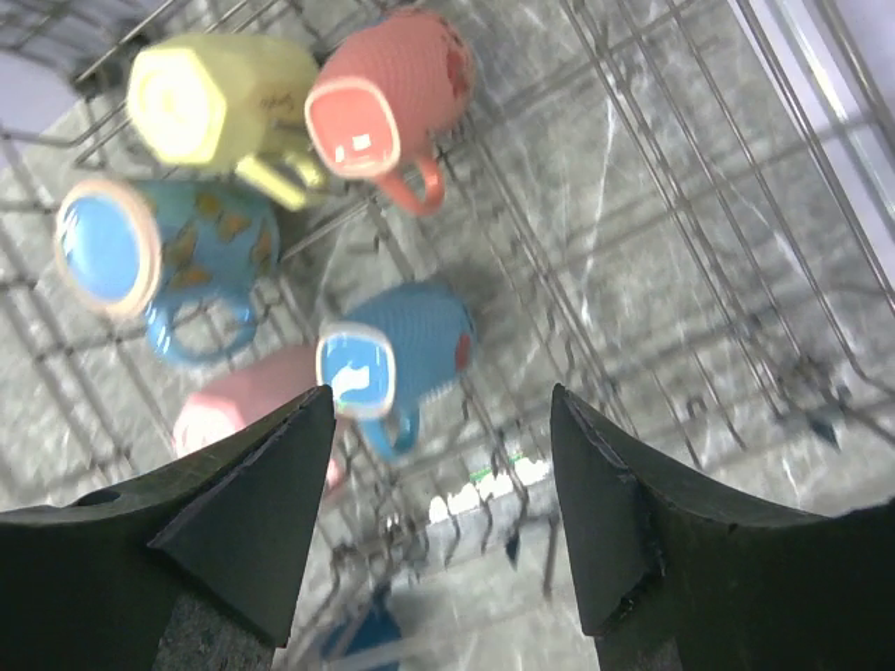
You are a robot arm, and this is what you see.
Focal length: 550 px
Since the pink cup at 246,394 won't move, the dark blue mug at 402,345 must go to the left in the image to meet it.
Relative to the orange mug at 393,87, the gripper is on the right.
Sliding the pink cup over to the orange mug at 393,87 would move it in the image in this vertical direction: up.
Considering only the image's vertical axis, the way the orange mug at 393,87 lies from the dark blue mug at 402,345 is up.
